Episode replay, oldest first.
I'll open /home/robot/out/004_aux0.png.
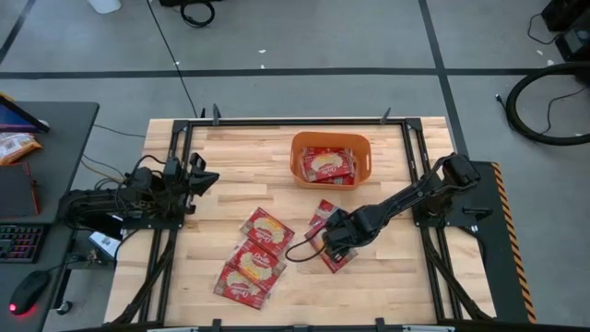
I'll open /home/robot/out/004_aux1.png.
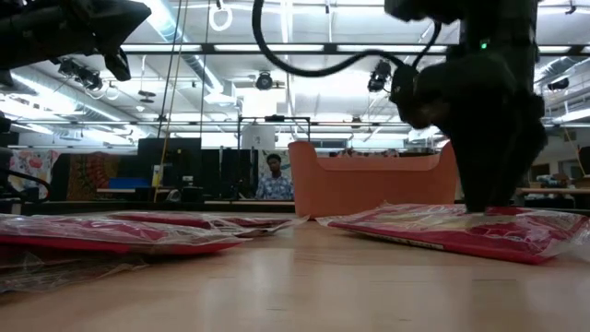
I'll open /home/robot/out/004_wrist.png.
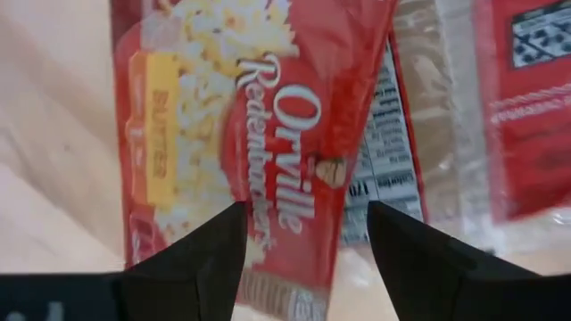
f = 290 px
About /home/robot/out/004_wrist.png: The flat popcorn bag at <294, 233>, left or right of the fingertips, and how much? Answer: Left: 0.7 cm.
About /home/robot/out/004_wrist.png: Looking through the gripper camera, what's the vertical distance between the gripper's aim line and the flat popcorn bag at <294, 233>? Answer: Down: 0.7 cm.
